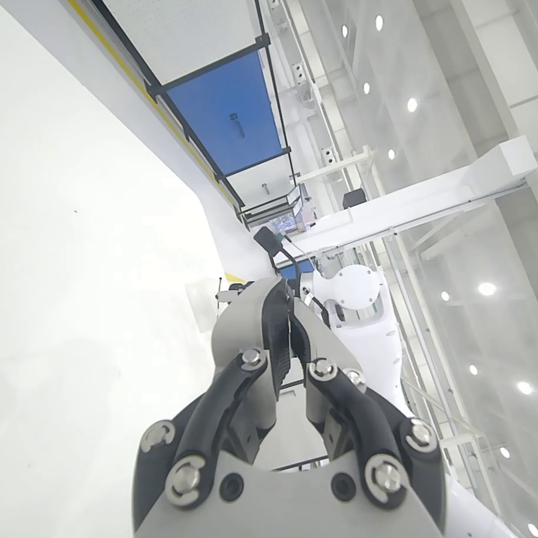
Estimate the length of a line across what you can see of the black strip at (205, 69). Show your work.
True size ~ 91.2 cm
Opposite edges: (157, 93), (269, 38)
Size in the image = sqrt((269 - 157)**2 + (93 - 38)**2) = 125 px
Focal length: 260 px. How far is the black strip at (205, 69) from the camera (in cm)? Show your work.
Depth = focal length * true size / size in the image = 260 * 91.2 / 125 = 189.7 cm
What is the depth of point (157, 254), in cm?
41.0
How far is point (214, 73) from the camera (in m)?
1.911
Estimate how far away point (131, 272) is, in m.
0.334
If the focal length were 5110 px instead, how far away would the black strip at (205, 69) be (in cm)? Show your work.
Depth = focal length * true size / size in the image = 5110 * 91.2 / 125 = 3728.3 cm
